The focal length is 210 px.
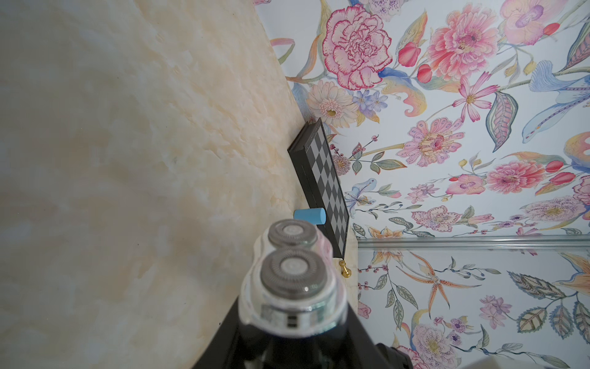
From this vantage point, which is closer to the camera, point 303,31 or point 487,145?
point 303,31

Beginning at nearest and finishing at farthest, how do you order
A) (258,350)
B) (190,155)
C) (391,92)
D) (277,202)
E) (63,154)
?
(258,350)
(63,154)
(190,155)
(277,202)
(391,92)

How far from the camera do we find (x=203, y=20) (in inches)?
10.38

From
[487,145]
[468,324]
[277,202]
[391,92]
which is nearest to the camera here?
[277,202]

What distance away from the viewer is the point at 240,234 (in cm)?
27.1

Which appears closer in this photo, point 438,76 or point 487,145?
point 438,76

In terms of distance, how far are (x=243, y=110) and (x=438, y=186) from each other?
2.072 ft

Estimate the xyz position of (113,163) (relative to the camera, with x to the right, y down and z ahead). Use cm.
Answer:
(-13.8, -1.2, 15.9)

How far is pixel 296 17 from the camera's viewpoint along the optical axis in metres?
0.403

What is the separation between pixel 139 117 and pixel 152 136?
0.017 meters

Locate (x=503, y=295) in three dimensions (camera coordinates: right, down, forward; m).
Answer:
(0.694, 0.354, 0.678)

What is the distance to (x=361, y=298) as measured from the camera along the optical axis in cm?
84.4

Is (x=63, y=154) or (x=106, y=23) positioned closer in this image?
(x=63, y=154)

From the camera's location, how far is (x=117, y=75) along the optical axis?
0.170 m

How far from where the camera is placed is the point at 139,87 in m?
0.184

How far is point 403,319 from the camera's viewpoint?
747 mm

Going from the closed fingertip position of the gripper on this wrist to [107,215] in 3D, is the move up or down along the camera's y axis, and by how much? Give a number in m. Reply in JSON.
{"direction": "up", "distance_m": 0.026}

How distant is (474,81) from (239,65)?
0.463 m

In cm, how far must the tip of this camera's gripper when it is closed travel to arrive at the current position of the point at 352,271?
74.8

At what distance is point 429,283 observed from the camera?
781mm

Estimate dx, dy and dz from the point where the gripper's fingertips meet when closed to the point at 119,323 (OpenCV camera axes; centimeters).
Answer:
(-12.5, 4.7, 5.4)

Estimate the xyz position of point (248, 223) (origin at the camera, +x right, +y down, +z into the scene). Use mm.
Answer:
(-61, 57, 289)

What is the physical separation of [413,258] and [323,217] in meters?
0.683

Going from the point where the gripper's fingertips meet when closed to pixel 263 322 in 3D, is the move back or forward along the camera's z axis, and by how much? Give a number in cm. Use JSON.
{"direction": "back", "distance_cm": 3.9}

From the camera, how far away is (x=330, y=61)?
0.448 m

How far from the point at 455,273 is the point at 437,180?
15.45 inches
